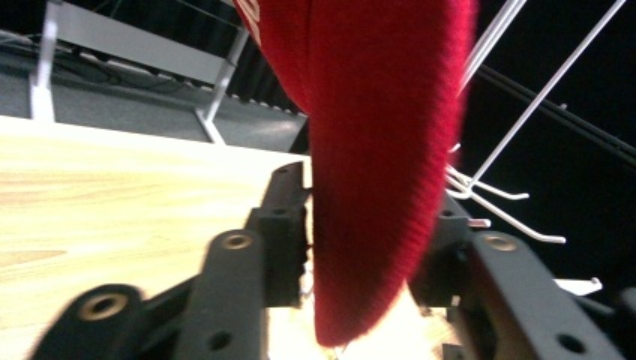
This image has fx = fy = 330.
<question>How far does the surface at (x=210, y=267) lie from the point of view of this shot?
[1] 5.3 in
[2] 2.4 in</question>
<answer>[2]</answer>
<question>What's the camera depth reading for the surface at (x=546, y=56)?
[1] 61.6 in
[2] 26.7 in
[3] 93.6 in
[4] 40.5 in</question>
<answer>[4]</answer>
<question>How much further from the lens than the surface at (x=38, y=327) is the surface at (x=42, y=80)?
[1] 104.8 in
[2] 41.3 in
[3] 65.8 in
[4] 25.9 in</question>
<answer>[2]</answer>
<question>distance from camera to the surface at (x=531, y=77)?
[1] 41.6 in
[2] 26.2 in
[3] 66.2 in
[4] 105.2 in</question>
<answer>[1]</answer>
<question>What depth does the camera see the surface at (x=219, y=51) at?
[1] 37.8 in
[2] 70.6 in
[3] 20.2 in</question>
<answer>[2]</answer>
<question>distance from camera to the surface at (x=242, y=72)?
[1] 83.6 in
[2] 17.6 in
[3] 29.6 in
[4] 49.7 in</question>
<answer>[1]</answer>
